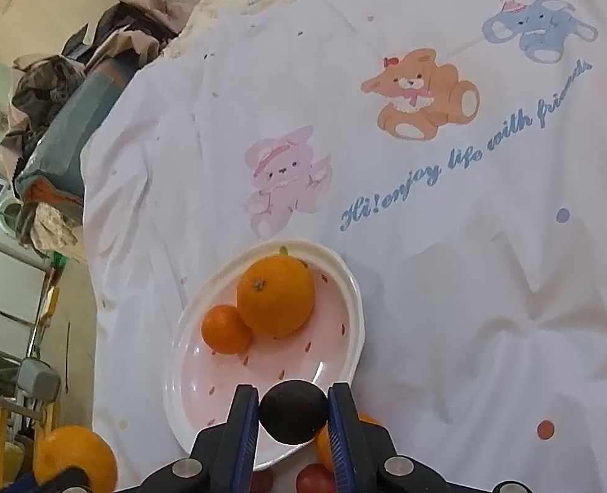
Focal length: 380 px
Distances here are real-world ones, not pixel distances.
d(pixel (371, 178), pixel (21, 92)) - 36.1 in
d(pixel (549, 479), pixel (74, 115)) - 33.8 in
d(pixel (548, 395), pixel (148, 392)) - 13.5 in
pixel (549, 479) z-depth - 5.3 in
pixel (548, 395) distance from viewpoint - 6.4 in
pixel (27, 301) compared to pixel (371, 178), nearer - pixel (371, 178)
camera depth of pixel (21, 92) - 27.8 in
